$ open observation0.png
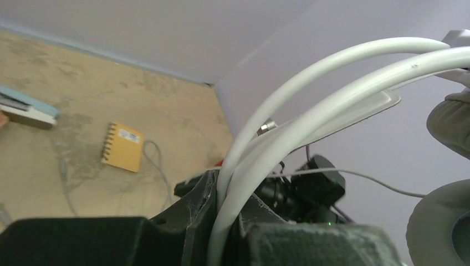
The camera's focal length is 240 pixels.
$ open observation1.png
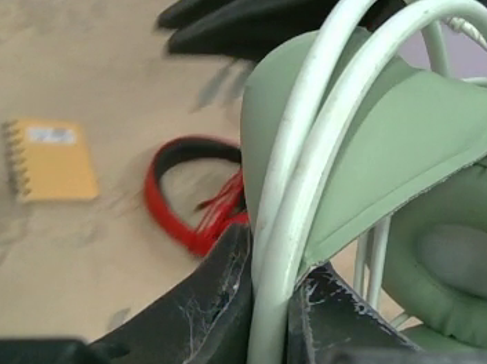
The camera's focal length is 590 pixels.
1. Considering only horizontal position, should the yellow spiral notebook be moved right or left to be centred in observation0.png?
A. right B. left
A.
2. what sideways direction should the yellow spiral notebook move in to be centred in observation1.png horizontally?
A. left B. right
B.
